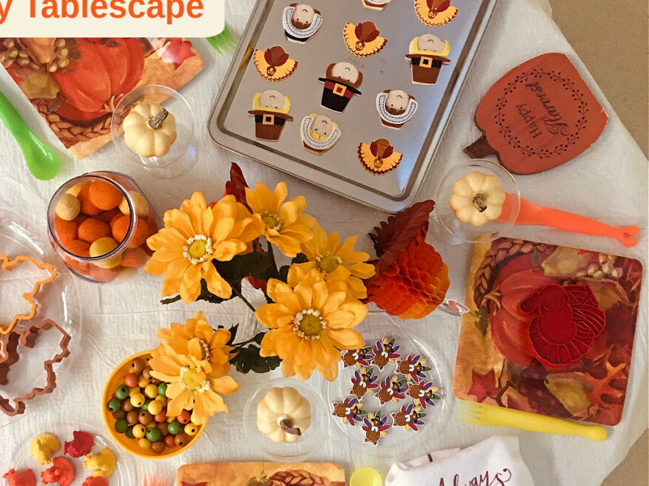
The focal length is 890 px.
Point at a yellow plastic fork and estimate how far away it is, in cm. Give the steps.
Pixel: (529, 421)
Edge pixels: (460, 412), (606, 434)
Size in the image = √((606 − 460)² + (434 − 412)²) = 148 px
Actual size ≈ 15.2 cm
Depth = focal length × actual size ÷ size in the image = 890 × 15.2 ÷ 148 = 91.4 cm
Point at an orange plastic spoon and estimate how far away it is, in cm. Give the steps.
Pixel: (565, 222)
Edge pixels: (503, 208), (635, 236)
Size in the image = √((635 − 503)² + (236 − 208)²) = 135 px
Actual size ≈ 13.8 cm
Depth = focal length × actual size ÷ size in the image = 890 × 13.8 ÷ 135 = 91.0 cm
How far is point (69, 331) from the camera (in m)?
0.920
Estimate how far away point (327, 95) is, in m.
0.921
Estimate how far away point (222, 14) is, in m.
0.943
